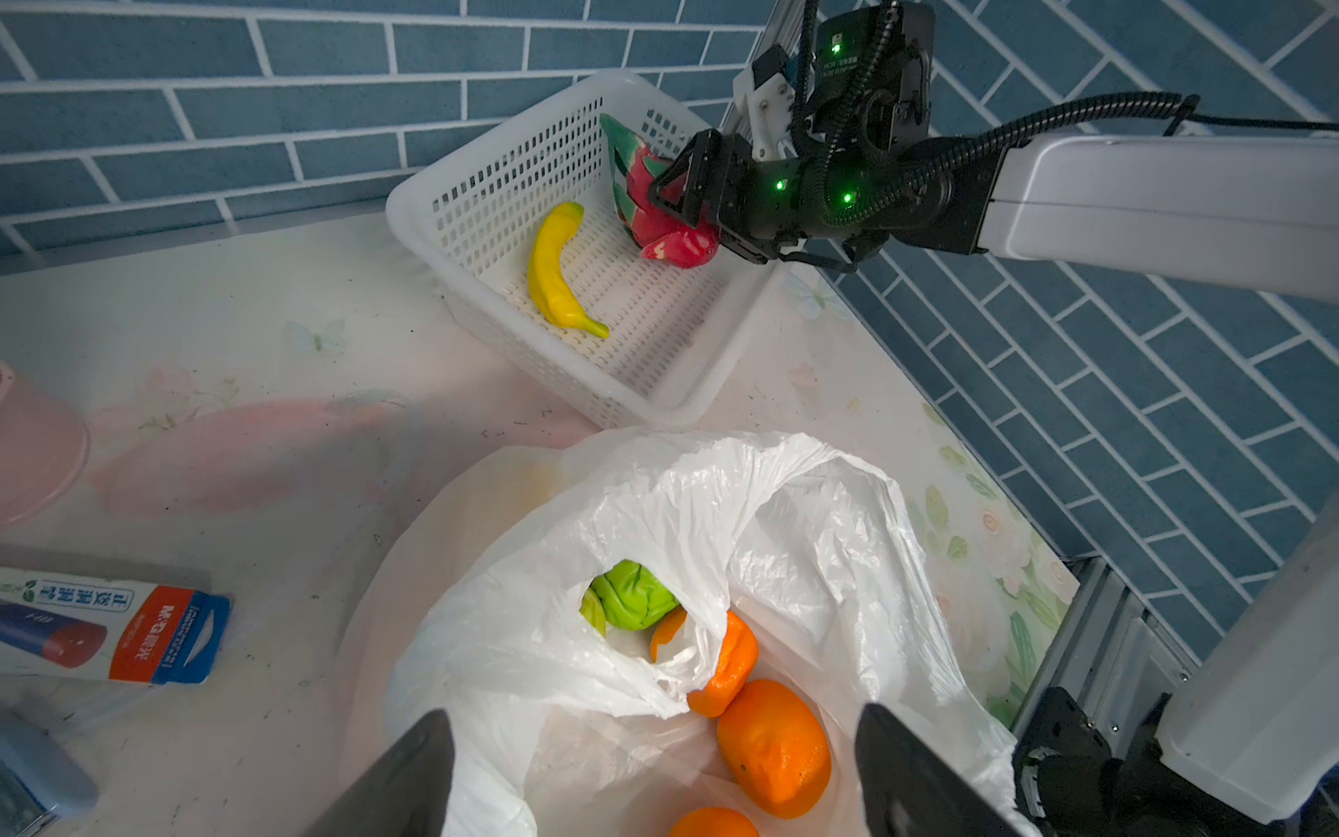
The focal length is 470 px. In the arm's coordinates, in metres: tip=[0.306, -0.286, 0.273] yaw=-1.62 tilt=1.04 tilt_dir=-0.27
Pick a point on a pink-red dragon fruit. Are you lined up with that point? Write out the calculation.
Pink-red dragon fruit: at (653, 217)
Where the gripper would land if lowered vertically: (515, 735)
Offset right in the image ≈ 0.053 m
Offset up in the image ≈ 0.367 m
Image right, in the arm's axes = (cos(yaw), sin(yaw)) = (cos(-1.62), sin(-1.62)) = (-0.049, -0.999)
Image up, in the arm's axes = (-sin(yaw), cos(yaw)) = (0.999, -0.049)
Move = offset right × image right + offset up × image up = 0.053 × (-0.049, -0.999) + 0.367 × (0.999, -0.049) = (0.364, -0.071) m
New position = tip + move = (0.306, -0.286) + (0.364, -0.071) = (0.670, -0.357) m
Length of the move = √(0.364² + (-0.071)²) = 0.371 m
Lined up (within 0.02 m)? 0.371 ≥ 0.02, so no
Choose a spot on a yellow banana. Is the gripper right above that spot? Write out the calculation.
Yellow banana: at (555, 275)
Where the gripper would land if lowered vertically: (515, 735)
Offset right in the image ≈ -0.019 m (measured parallel to the ground, though from here the point appears right of the landing spot)
Offset up in the image ≈ 0.346 m
Image right, in the arm's axes = (cos(yaw), sin(yaw)) = (cos(-1.62), sin(-1.62)) = (-0.049, -0.999)
Image up, in the arm's axes = (-sin(yaw), cos(yaw)) = (0.999, -0.049)
Move = offset right × image right + offset up × image up = -0.019 × (-0.049, -0.999) + 0.346 × (0.999, -0.049) = (0.347, 0.002) m
New position = tip + move = (0.306, -0.286) + (0.347, 0.002) = (0.653, -0.284) m
Length of the move = √(0.347² + 0.002²) = 0.347 m
Lined up (within 0.02 m)? 0.347 ≥ 0.02, so no
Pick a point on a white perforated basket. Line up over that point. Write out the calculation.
White perforated basket: at (464, 194)
Where the gripper would land if lowered vertically: (515, 735)
Offset right in the image ≈ -0.101 m
Offset up in the image ≈ 0.352 m
Image right, in the arm's axes = (cos(yaw), sin(yaw)) = (cos(-1.62), sin(-1.62)) = (-0.049, -0.999)
Image up, in the arm's axes = (-sin(yaw), cos(yaw)) = (0.999, -0.049)
Move = offset right × image right + offset up × image up = -0.101 × (-0.049, -0.999) + 0.352 × (0.999, -0.049) = (0.357, 0.084) m
New position = tip + move = (0.306, -0.286) + (0.357, 0.084) = (0.663, -0.202) m
Length of the move = √(0.357² + 0.084²) = 0.367 m
Already lined up (within 0.02 m)? 0.367 ≥ 0.02, so no
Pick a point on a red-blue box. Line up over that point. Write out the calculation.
Red-blue box: at (144, 637)
Where the gripper would land if lowered vertically: (515, 735)
Offset right in the image ≈ -0.208 m
Offset up in the image ≈ 0.044 m
Image right, in the arm's axes = (cos(yaw), sin(yaw)) = (cos(-1.62), sin(-1.62)) = (-0.049, -0.999)
Image up, in the arm's axes = (-sin(yaw), cos(yaw)) = (0.999, -0.049)
Move = offset right × image right + offset up × image up = -0.208 × (-0.049, -0.999) + 0.044 × (0.999, -0.049) = (0.054, 0.206) m
New position = tip + move = (0.306, -0.286) + (0.054, 0.206) = (0.360, -0.080) m
Length of the move = √(0.054² + 0.206²) = 0.213 m
Already lined up (within 0.02 m)? 0.213 ≥ 0.02, so no
